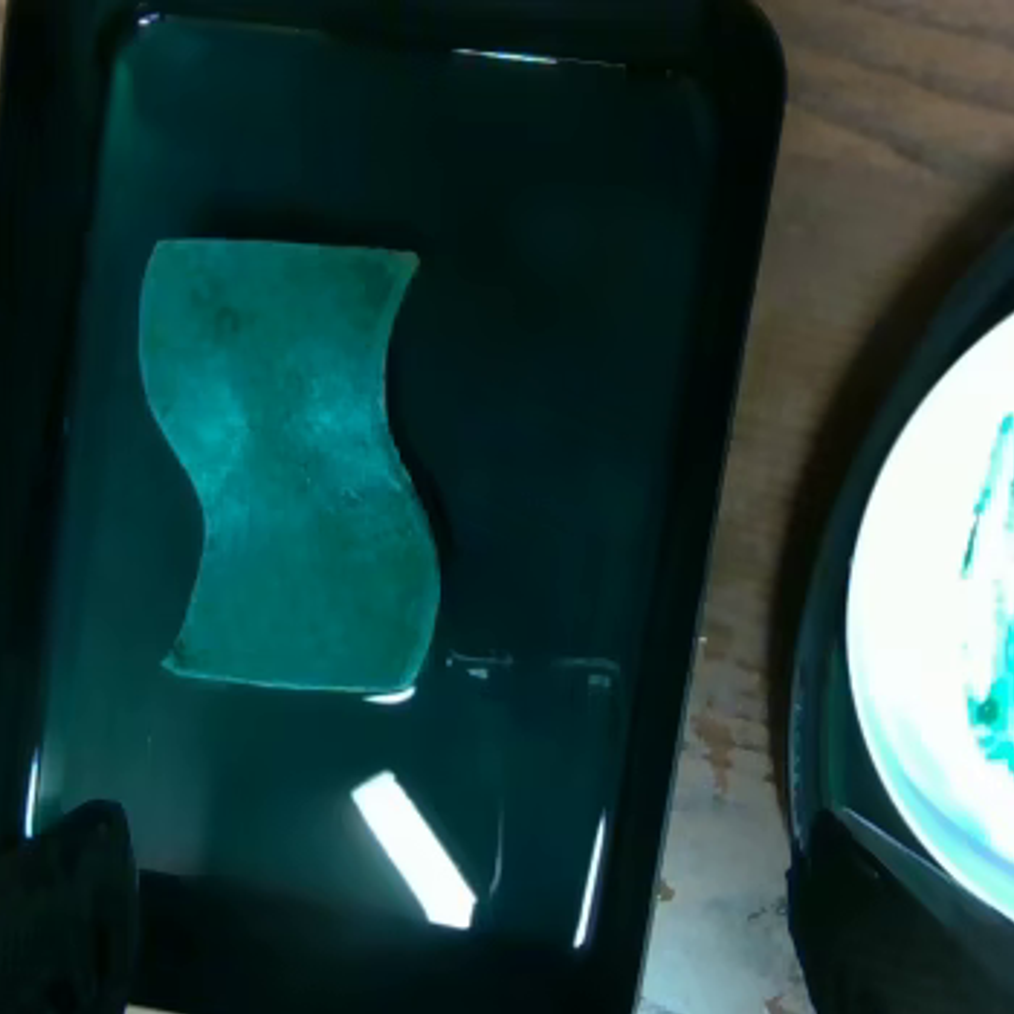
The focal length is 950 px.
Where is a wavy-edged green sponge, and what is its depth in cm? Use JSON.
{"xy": [291, 462], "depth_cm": 24.5}
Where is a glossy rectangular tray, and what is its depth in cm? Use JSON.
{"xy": [27, 436], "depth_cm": 26.1}
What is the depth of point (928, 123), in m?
0.258
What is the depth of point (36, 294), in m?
0.256
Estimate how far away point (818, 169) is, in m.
0.260
